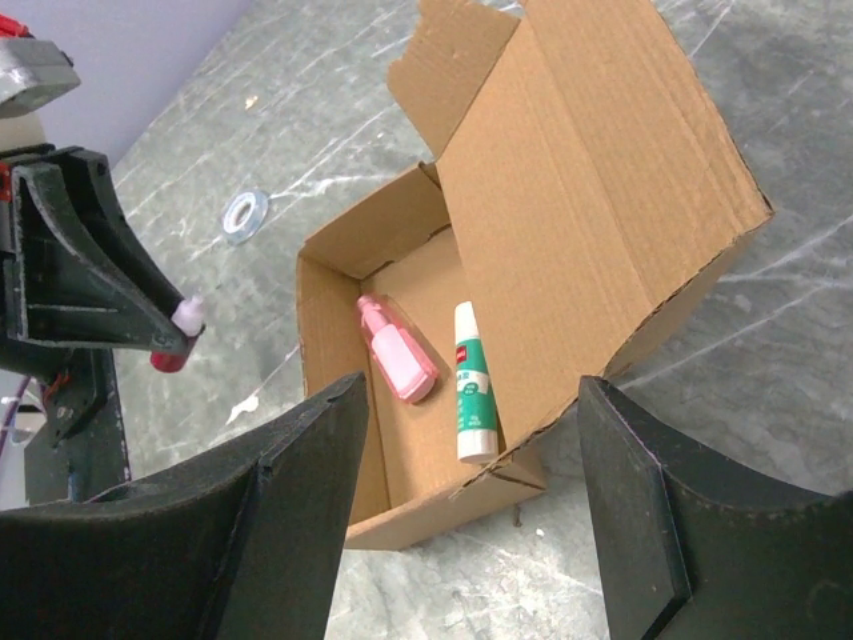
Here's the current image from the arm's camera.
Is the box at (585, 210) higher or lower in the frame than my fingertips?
higher
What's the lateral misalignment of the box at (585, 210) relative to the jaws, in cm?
3.6 to the right
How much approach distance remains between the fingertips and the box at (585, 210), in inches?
2.9
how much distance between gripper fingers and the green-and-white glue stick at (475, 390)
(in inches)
5.4
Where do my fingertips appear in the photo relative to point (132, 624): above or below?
above
